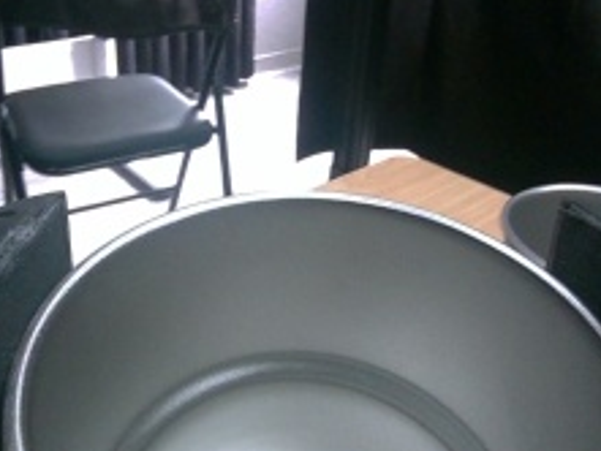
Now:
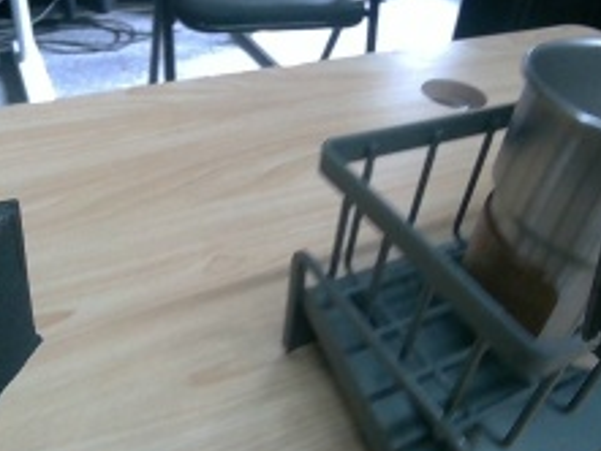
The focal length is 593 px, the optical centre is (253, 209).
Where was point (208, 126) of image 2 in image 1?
hidden
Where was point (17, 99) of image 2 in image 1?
out of view
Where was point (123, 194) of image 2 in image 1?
out of view
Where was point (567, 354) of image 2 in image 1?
out of view
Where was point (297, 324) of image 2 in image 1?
out of view
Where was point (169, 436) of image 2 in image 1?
out of view
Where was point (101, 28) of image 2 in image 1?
out of view
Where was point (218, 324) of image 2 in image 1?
out of view
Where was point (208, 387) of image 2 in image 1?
out of view
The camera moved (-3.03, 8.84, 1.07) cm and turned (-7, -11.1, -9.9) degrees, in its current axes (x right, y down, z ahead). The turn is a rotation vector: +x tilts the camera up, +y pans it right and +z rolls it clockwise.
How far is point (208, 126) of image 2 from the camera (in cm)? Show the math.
In image 1: hidden, so can't triangulate
Depth by eye ≈ 39.0 cm
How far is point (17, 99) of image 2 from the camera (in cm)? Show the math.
In image 1: out of view, so can't triangulate
Depth by eye ≈ 161.6 cm
